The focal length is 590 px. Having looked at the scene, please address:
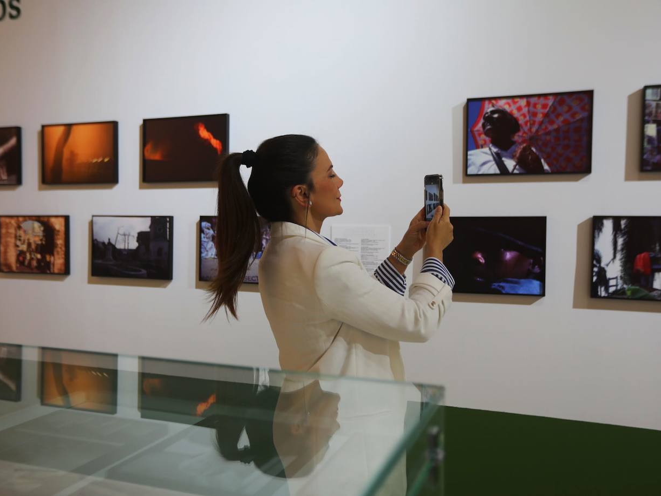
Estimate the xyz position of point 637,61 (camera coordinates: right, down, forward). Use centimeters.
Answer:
(194, -118, 378)

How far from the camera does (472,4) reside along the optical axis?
4.10m

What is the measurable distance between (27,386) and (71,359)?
104mm

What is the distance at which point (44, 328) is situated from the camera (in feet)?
17.7

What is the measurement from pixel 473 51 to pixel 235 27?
189 centimetres

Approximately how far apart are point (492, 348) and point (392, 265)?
174 cm

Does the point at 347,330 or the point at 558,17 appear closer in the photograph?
the point at 347,330

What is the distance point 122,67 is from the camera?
16.6ft

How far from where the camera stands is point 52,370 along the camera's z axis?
1173mm

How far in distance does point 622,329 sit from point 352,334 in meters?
2.45

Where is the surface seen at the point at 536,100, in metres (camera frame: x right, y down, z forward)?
(1.37, -0.98, 3.96)

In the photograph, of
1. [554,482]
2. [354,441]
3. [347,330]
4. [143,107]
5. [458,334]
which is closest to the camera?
[354,441]

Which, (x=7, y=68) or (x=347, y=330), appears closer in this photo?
(x=347, y=330)

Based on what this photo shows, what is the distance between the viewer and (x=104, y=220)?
5.12 meters

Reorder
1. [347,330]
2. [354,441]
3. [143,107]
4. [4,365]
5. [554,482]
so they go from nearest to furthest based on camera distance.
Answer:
[354,441] < [4,365] < [347,330] < [554,482] < [143,107]

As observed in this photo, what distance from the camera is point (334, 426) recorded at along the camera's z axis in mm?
898

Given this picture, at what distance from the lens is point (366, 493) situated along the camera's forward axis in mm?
629

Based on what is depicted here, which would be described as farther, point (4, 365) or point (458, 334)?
point (458, 334)

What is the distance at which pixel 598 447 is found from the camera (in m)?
3.82

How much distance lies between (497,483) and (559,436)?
2.04 ft

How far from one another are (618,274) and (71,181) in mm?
4430

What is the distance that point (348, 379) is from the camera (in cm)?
102

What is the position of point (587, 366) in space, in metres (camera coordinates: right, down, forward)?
(1.68, 0.78, 3.92)
